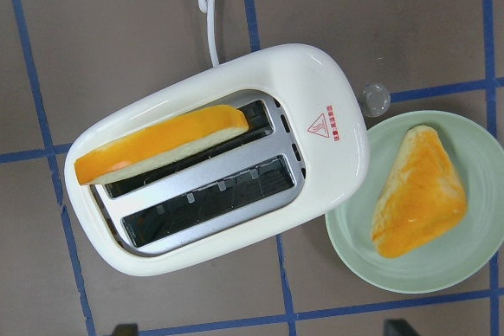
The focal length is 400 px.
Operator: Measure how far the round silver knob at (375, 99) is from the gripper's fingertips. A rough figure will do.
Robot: I'd put it at 0.20 m.
